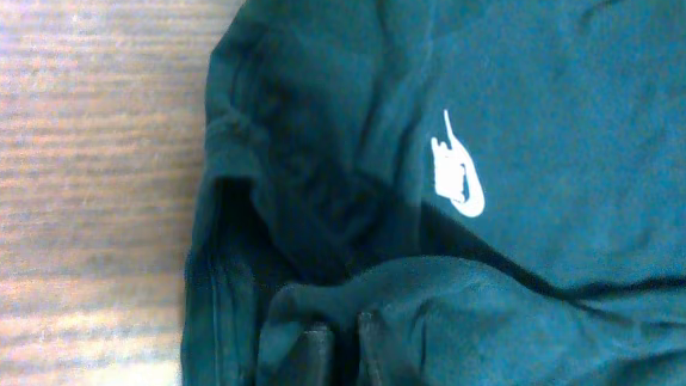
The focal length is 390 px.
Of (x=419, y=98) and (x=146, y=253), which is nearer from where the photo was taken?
(x=146, y=253)

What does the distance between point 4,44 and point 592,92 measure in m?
0.276

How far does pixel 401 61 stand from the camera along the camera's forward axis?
6.98 inches

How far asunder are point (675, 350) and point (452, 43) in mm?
192

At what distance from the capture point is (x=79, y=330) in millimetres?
141

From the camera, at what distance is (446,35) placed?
0.188 metres

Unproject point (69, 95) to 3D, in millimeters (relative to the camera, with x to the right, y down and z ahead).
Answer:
(-109, -39, 155)

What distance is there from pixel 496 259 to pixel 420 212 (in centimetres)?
4.4

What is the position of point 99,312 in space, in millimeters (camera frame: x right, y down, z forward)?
(-90, 44, 144)

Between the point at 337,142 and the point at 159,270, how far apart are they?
0.087 m

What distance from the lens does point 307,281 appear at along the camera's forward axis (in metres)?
0.155

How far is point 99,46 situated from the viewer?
16.1 centimetres

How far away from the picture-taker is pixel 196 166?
16.1 cm

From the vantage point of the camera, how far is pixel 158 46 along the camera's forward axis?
0.166m

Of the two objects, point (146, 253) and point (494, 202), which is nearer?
point (146, 253)

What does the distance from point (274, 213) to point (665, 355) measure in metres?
0.207

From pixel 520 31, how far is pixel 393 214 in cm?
12.3

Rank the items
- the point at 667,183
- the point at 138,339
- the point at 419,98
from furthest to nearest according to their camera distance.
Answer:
the point at 667,183 → the point at 419,98 → the point at 138,339

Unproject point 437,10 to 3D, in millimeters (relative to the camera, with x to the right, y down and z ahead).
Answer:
(46, -89, 187)

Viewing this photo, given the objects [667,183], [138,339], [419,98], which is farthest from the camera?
[667,183]

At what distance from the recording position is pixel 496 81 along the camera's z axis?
194 millimetres

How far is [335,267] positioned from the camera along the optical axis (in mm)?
159

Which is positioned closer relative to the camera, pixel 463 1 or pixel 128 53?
pixel 128 53
